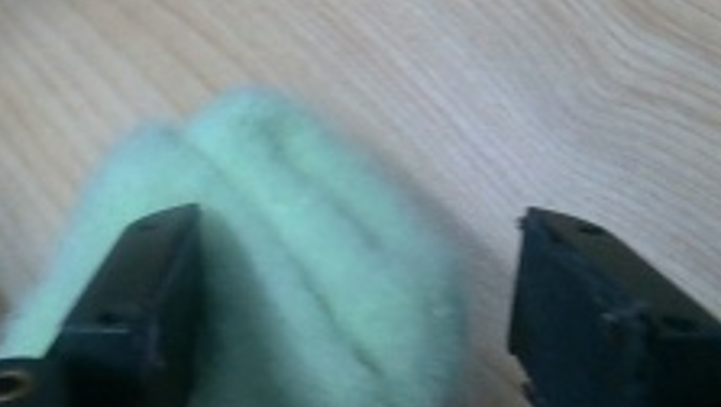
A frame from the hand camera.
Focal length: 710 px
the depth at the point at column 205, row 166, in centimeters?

About 9.0 centimeters

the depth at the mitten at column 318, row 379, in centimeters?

About 8.2 centimeters

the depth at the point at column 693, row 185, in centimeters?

About 13.8 centimeters

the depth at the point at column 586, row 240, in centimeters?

About 9.1 centimeters

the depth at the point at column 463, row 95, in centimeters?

About 15.5 centimeters

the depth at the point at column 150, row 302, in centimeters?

About 7.0 centimeters

